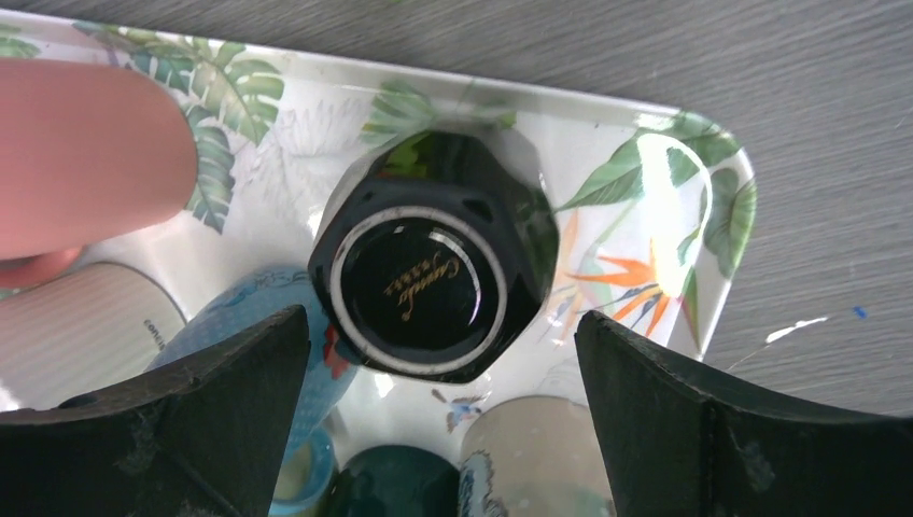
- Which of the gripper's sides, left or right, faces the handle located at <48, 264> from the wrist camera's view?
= left
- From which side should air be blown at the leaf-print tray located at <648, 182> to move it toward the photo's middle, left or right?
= right
